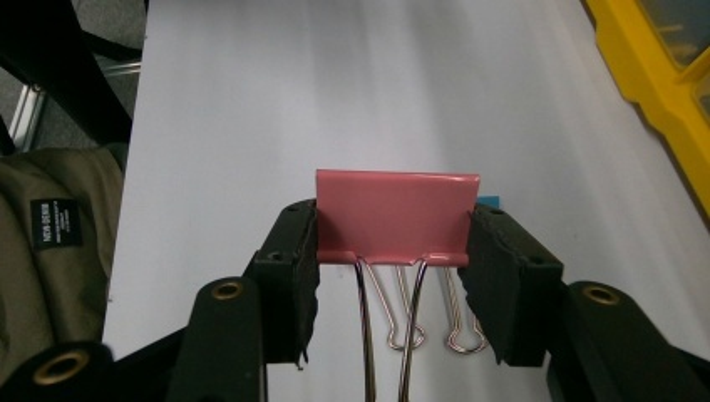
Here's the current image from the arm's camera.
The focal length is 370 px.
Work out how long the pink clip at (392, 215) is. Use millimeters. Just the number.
35

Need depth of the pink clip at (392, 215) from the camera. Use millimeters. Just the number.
84

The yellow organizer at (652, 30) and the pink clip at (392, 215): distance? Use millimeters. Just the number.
231

